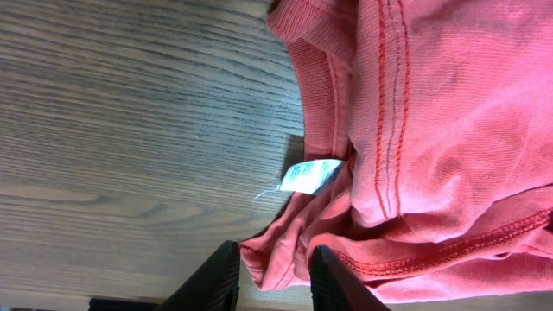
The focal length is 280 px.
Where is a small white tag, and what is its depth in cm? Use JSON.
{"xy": [309, 174], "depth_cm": 15.4}
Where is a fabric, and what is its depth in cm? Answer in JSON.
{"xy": [425, 72], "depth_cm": 9.0}
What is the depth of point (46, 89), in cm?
12.7
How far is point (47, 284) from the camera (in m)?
0.290
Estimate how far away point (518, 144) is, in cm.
11.3
